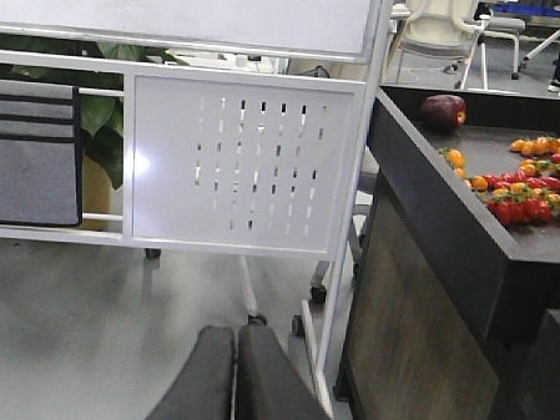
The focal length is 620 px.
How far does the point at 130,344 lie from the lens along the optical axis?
1.60m

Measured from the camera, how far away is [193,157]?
1.23 m

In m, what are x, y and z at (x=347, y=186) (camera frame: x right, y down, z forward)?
(0.133, -0.047, 1.247)

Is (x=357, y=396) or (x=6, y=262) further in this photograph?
(x=6, y=262)

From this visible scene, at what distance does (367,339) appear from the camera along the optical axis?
4.315 ft

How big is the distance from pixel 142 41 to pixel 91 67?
10.7 centimetres

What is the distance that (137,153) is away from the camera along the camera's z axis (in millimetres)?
1214

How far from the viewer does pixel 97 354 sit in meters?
1.55

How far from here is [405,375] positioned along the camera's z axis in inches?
42.28

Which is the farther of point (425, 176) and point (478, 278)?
point (425, 176)

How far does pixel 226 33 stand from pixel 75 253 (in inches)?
45.07

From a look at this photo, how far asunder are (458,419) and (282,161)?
23.15 inches

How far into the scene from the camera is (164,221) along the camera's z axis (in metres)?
1.28

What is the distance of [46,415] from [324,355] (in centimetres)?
63.7

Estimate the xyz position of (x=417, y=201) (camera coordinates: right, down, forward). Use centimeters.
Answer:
(20.0, -1.3, 92.4)

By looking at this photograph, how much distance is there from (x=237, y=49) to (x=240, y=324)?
877 mm

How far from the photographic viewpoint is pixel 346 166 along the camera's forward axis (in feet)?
4.06

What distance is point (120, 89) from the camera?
137.2 cm

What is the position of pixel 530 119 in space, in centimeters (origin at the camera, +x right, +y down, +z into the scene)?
(52.6, -19.2, 135.6)

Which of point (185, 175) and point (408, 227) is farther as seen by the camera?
point (185, 175)

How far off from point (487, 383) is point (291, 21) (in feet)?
2.29

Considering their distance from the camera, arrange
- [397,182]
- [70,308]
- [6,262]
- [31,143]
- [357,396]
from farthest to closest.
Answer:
[6,262]
[70,308]
[357,396]
[31,143]
[397,182]

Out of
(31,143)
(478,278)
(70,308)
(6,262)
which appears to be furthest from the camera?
(6,262)
